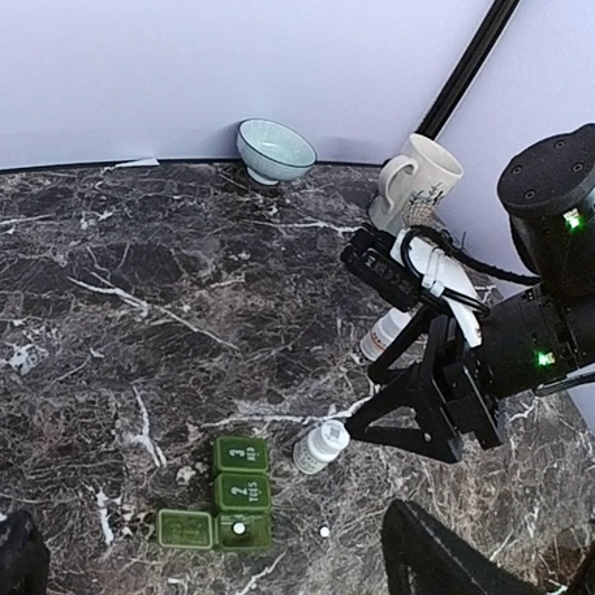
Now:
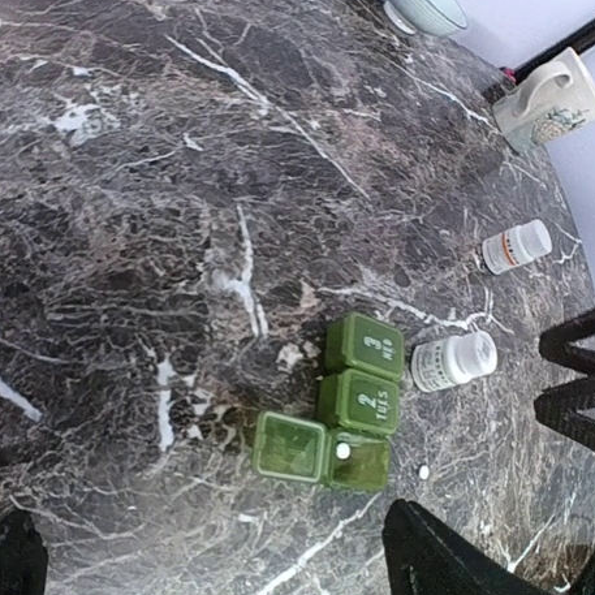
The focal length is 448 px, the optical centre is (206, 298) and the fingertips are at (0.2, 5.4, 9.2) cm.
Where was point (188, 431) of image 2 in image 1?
[122, 531]
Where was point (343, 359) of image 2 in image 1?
[216, 468]
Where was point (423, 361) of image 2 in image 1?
[298, 453]
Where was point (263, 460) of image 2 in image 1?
[164, 538]
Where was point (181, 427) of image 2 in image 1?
[117, 529]
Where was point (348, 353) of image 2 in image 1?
[217, 464]
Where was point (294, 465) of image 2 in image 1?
[191, 540]
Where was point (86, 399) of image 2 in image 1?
[56, 520]
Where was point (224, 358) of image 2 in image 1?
[138, 484]
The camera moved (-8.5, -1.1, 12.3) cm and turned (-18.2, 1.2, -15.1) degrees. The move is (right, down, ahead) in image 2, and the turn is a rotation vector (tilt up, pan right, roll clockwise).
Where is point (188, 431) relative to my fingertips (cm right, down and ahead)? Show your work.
Match in image 1: (122, 531)
Lens distortion: too large to triangulate
Estimated depth ≈ 18.9 cm
Right of the camera ≈ -0.8 cm
Down from the camera ≈ 5.8 cm
From the fingertips = (right, down, depth) - fingertips = (-0.8, 5.8, 18.9) - (0.2, 5.4, 9.2) = (-1.0, 0.4, 9.7) cm
Between the fingers? no
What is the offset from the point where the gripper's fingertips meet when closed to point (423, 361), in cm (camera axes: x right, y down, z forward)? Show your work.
Match in image 1: (298, 453)
Lens distortion: too large to triangulate
Estimated depth ≈ 24.7 cm
Right of the camera ≈ 13.1 cm
Down from the camera ≈ 3.8 cm
From the fingertips = (right, down, depth) - fingertips = (13.1, 3.8, 24.7) - (0.2, 5.4, 9.2) = (12.9, -1.6, 15.5) cm
Between the fingers? no
